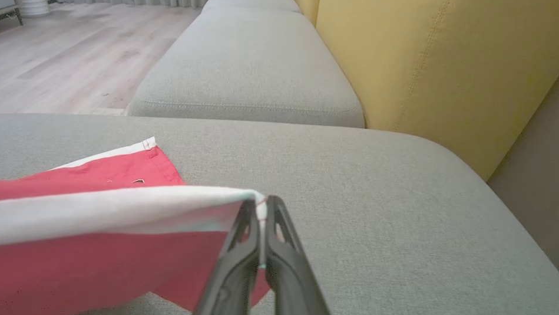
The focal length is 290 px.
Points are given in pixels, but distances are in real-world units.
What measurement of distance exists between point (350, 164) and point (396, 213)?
0.099 m

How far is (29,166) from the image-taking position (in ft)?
1.122

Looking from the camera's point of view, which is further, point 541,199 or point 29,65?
point 29,65

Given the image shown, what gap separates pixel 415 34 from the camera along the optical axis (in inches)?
22.89

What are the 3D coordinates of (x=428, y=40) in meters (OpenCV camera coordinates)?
(0.269, -0.211, 0.561)

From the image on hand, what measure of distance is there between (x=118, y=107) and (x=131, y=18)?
1.978 metres

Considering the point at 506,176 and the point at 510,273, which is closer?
the point at 510,273

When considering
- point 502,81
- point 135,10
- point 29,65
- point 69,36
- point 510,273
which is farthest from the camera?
point 135,10

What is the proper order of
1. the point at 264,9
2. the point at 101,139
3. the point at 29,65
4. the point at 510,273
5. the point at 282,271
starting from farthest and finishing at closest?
the point at 29,65, the point at 264,9, the point at 101,139, the point at 510,273, the point at 282,271

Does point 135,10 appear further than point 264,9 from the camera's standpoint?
Yes

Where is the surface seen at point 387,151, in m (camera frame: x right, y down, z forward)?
(0.169, -0.008, 0.470)

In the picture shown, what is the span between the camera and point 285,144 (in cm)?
44.8

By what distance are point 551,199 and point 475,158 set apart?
0.155m

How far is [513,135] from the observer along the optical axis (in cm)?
64.9

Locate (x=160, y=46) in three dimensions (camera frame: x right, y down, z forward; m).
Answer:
(-0.861, -0.797, 2.104)

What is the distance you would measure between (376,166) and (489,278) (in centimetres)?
18.6

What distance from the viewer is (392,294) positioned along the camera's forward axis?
0.264 metres

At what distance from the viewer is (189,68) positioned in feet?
2.423

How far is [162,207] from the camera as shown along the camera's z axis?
0.360 feet

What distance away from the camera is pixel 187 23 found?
108.02 inches

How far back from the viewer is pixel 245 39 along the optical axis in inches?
38.26

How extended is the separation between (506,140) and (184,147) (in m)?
0.672

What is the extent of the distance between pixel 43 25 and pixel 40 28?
0.089m
